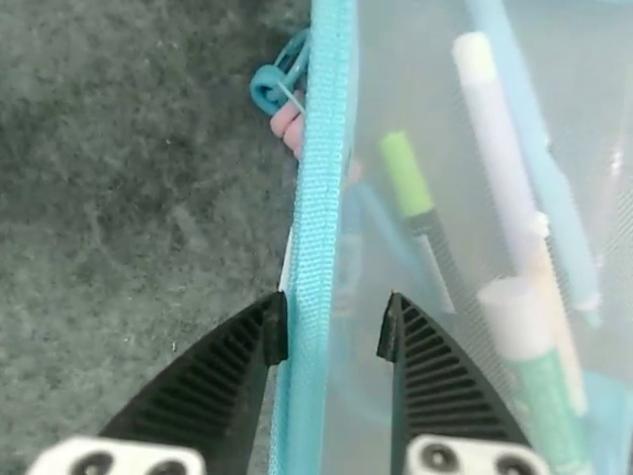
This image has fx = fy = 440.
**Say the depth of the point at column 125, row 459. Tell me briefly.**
It's about 0.07 meters away.

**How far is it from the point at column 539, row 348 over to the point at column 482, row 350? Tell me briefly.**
The distance is about 0.02 meters.

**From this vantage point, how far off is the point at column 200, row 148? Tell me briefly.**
Somewhere near 0.14 meters.

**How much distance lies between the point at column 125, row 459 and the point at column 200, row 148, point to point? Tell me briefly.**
About 0.10 meters, straight-line.

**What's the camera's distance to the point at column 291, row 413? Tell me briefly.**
Depth: 0.13 meters.

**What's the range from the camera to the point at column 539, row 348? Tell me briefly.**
Depth: 0.16 meters.

